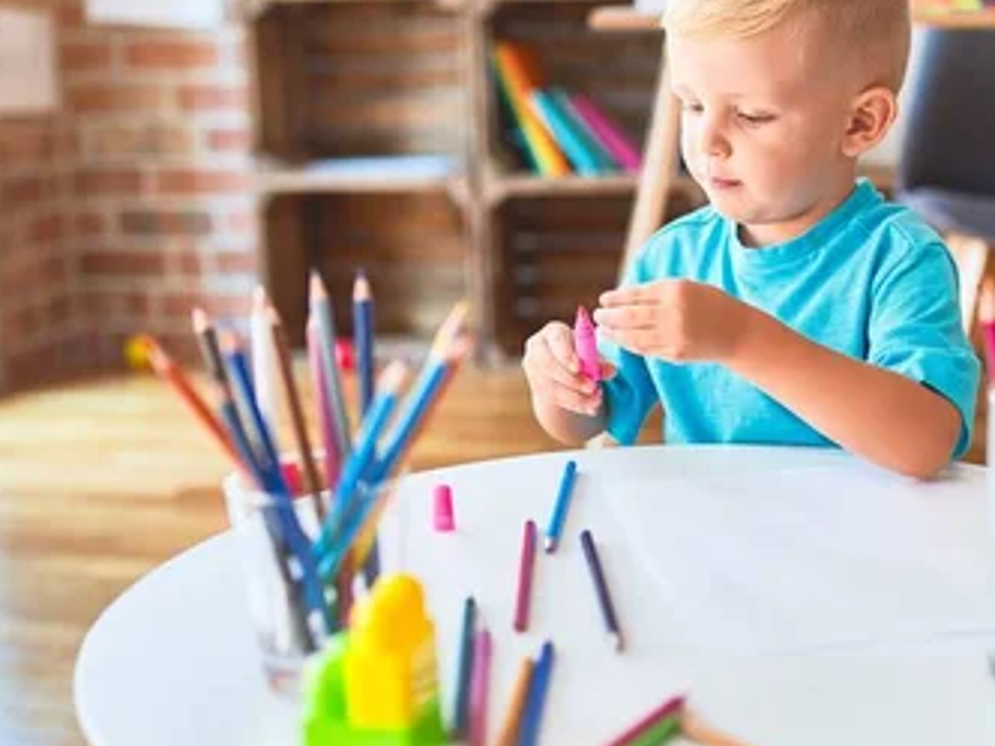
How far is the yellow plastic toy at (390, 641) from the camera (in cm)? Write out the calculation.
Opposite edges: (391, 571), (390, 730)
Actual span parallel to the image plane ~ 6.0 cm
Span in pixels = sqrt((391 - 390)**2 + (730 - 571)**2) = 159 px
Focal length ~ 1620 px
Depth = focal length * actual span / span in pixels = 1620 * 6.0 / 159 = 61.1 cm
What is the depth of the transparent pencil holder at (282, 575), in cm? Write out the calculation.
Opposite edges: (227, 476), (299, 693)
Actual span parallel to the image plane ~ 9.5 cm
Span in pixels = sqrt((299 - 227)**2 + (693 - 476)**2) = 229 px
Depth = focal length * actual span / span in pixels = 1620 * 9.5 / 229 = 67.2 cm
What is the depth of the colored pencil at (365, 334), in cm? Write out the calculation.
Opposite edges: (361, 269), (364, 414)
Actual span parallel to the image plane ~ 6.2 cm
Span in pixels = sqrt((364 - 361)**2 + (414 - 269)**2) = 145 px
Depth = focal length * actual span / span in pixels = 1620 * 6.2 / 145 = 69.3 cm
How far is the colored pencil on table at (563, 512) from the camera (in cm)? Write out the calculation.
Opposite edges: (574, 460), (548, 552)
Actual span parallel to the image plane ~ 5.2 cm
Span in pixels = sqrt((574 - 548)**2 + (552 - 460)**2) = 96 px
Depth = focal length * actual span / span in pixels = 1620 * 5.2 / 96 = 87.8 cm
